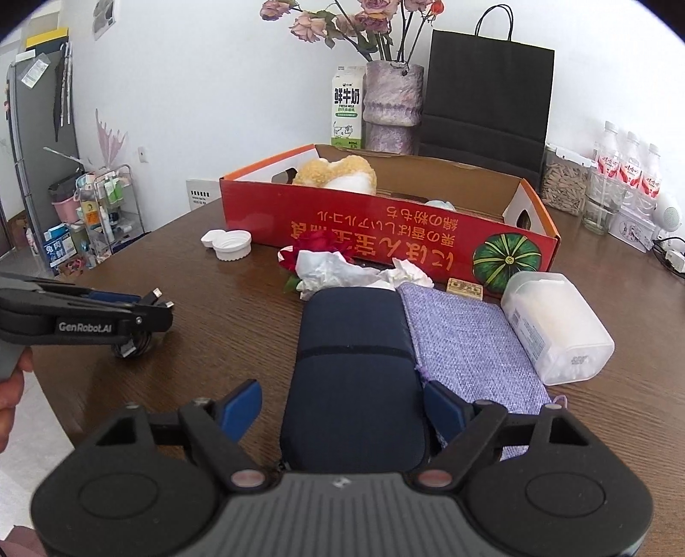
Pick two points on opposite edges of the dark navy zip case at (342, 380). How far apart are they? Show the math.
Physical size ≈ 6.8 cm
Edges: (291, 381), (420, 379)
Size in pixels = sqrt((420 - 291)^2 + (381 - 379)^2) = 129 px
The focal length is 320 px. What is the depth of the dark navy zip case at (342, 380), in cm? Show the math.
Distance from the camera = focal length * physical size / size in pixels = 320 * 6.8 / 129 = 16.9 cm
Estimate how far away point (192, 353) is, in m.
0.207
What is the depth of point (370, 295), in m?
0.214
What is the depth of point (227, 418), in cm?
9.2
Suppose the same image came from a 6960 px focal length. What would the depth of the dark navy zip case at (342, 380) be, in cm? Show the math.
Distance from the camera = focal length * physical size / size in pixels = 6960 * 6.8 / 129 = 366.9 cm
